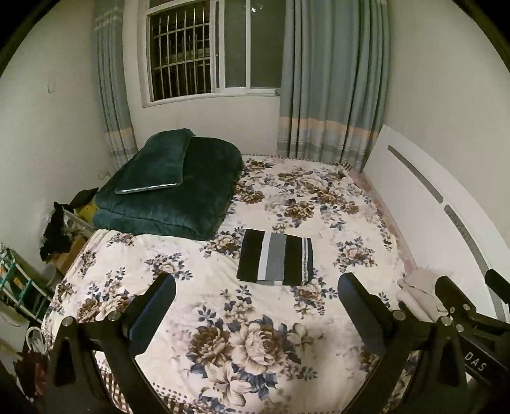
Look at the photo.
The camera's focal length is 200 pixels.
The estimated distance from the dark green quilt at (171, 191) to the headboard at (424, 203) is 134.9 centimeters.
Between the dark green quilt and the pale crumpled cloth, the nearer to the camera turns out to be the pale crumpled cloth.
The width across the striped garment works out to 30.2 centimeters.
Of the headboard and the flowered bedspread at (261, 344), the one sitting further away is the headboard.
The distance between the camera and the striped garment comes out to 76.5 centimeters.
